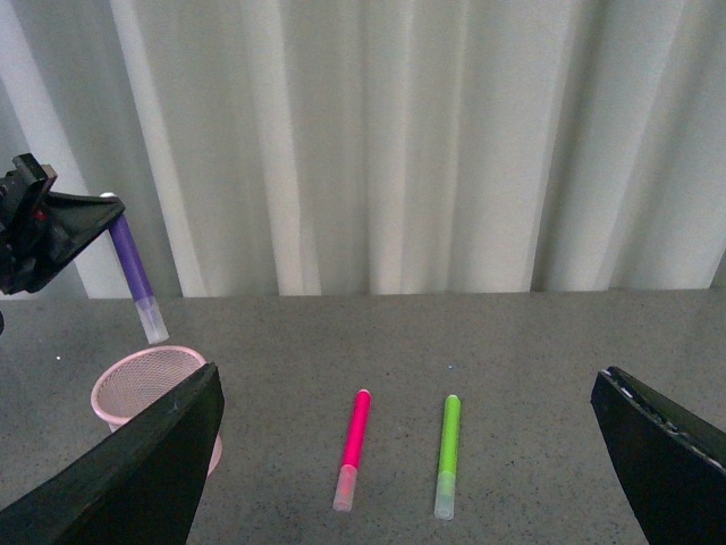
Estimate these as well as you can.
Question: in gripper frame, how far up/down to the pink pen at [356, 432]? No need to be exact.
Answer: Down: 28 cm

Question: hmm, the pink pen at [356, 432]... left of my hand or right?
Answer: Left

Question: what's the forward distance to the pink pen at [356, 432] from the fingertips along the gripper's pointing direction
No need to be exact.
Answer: 23 cm

